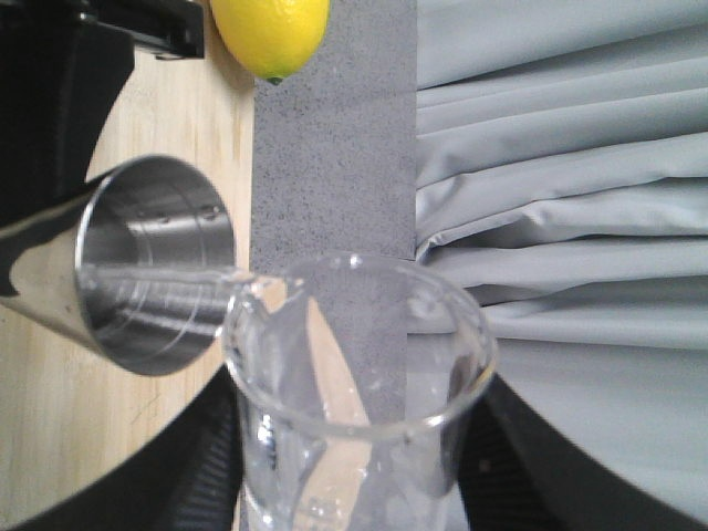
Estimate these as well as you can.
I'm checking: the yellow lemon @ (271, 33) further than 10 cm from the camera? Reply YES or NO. YES
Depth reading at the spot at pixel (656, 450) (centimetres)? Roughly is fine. around 52 cm
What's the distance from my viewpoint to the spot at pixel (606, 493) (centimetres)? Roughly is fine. around 7 cm
